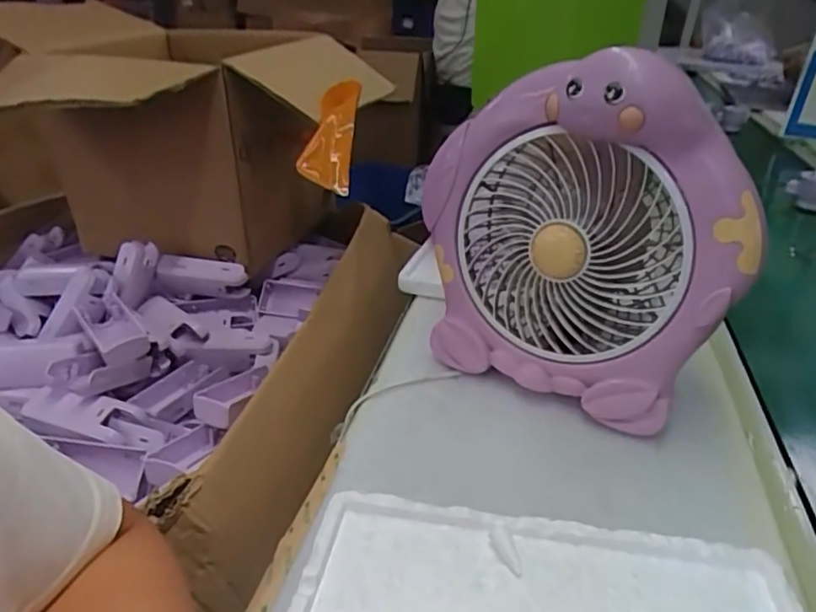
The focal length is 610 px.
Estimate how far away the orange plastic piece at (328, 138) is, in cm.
62.8
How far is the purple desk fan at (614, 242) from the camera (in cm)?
49.7
